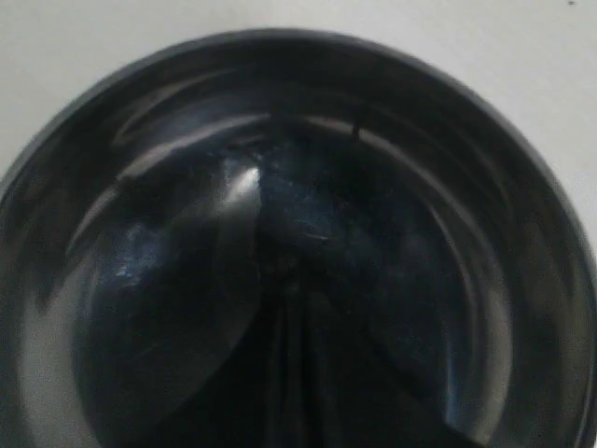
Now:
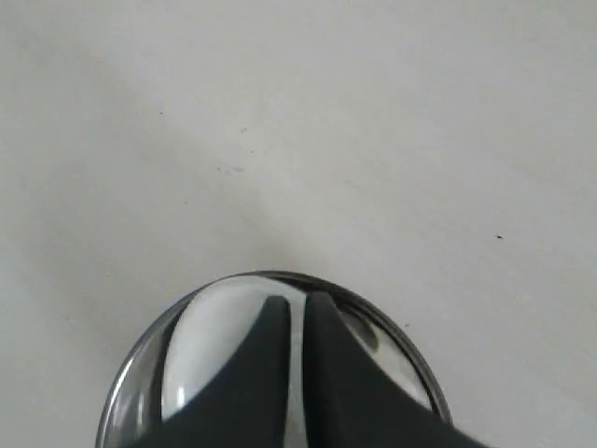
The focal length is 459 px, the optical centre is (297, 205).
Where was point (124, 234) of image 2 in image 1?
out of view
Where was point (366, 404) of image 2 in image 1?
on the gripper
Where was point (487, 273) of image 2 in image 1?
[547, 59]
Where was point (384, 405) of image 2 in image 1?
on the gripper
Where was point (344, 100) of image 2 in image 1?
out of view
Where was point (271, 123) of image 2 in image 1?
out of view
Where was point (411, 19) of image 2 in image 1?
out of view
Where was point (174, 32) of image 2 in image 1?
out of view
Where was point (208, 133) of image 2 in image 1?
out of view
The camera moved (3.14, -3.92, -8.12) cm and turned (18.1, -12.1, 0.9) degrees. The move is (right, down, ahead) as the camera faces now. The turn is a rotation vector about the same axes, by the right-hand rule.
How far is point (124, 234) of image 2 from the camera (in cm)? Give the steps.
Match in image 1: out of view, so can't triangulate
Depth ≈ 30.8 cm
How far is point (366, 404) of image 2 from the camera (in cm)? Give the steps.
Match in image 1: it moves with the camera, so can't triangulate
Depth ≈ 7.0 cm
